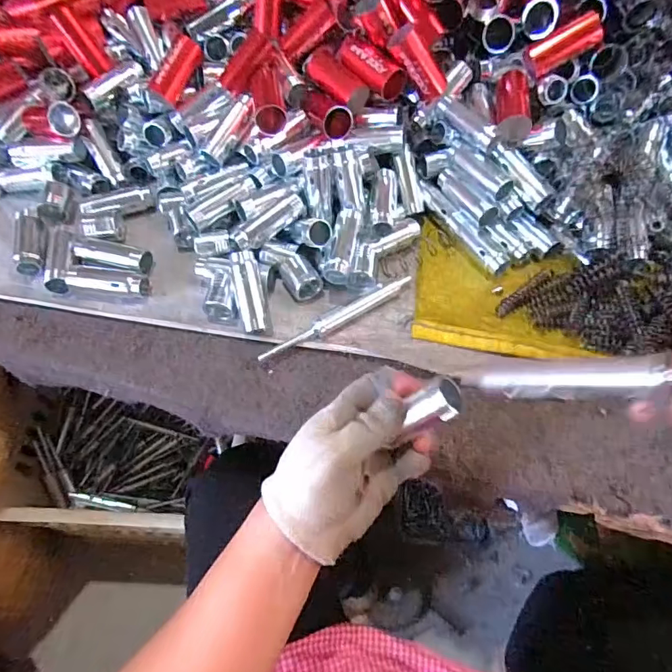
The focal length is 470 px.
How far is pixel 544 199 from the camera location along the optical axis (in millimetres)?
432

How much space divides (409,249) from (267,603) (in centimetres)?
32.3

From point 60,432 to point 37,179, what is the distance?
447mm

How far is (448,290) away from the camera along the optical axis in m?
0.440

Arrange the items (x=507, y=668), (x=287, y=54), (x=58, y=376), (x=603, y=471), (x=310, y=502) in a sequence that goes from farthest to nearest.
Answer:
(x=507, y=668) → (x=287, y=54) → (x=58, y=376) → (x=603, y=471) → (x=310, y=502)

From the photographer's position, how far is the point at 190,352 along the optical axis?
1.345ft

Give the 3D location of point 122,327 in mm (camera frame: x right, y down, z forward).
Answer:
(-192, -8, 421)

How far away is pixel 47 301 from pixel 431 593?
75.7 cm

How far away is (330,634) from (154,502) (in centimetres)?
43.2

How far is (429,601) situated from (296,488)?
2.264 ft

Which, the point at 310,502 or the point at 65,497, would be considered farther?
the point at 65,497

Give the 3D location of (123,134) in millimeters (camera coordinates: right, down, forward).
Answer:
(-218, -207, 480)

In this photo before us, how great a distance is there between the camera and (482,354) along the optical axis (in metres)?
0.404

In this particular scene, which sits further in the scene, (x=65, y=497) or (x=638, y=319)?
(x=65, y=497)

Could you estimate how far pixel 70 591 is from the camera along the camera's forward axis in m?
0.813

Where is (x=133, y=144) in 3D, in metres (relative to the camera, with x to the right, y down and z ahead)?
(-0.210, -0.198, 0.484)

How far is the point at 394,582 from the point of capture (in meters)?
0.803

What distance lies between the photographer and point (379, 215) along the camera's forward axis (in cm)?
42.9

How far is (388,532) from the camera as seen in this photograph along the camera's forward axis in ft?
2.704

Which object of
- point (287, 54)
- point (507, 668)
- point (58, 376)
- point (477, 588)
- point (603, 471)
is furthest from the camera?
point (477, 588)

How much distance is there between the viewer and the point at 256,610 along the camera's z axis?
0.271m

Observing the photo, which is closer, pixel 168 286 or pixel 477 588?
pixel 168 286

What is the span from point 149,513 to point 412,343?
532 millimetres
